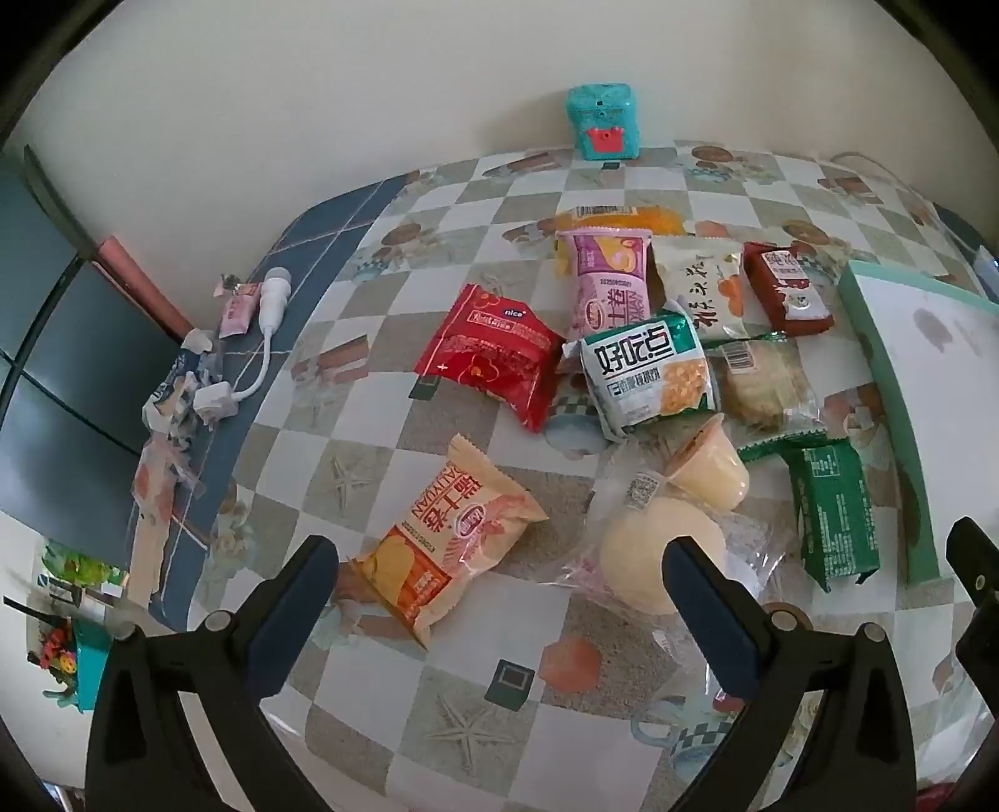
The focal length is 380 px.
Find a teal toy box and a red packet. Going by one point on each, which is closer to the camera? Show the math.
Teal toy box: at (600, 122), depth ≈ 31.1 cm
Red packet: at (493, 356), depth ≈ 21.6 cm
Comparison: 21.6 < 31.1
Answer: red packet
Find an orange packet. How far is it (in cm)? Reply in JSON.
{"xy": [446, 538], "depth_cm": 17.4}
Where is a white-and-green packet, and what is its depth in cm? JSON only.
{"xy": [649, 375], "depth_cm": 18.4}
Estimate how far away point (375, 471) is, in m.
0.248
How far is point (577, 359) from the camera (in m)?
0.220
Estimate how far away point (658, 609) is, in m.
0.142
